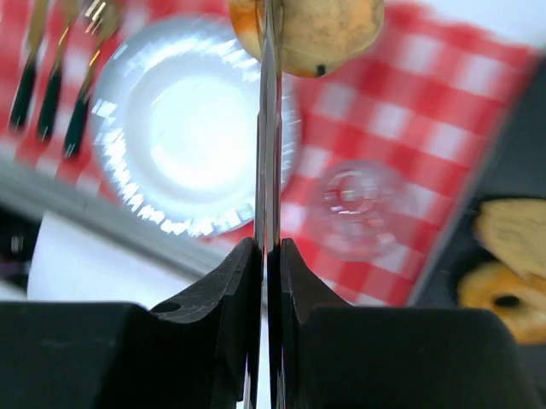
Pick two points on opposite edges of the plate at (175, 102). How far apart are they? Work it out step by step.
True size ~ 20.6 cm
Edge pixels: (169, 232), (178, 18)
Size in the image = sqrt((178 - 169)**2 + (232 - 18)**2) = 214 px
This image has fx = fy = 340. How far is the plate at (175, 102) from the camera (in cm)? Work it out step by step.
Distance = focal length * true size / size in the image = 340 * 20.6 / 214 = 32.7 cm
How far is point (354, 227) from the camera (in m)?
0.354
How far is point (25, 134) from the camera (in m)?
0.385
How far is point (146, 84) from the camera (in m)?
0.337
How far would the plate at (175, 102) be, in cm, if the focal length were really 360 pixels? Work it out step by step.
Distance = focal length * true size / size in the image = 360 * 20.6 / 214 = 34.7 cm
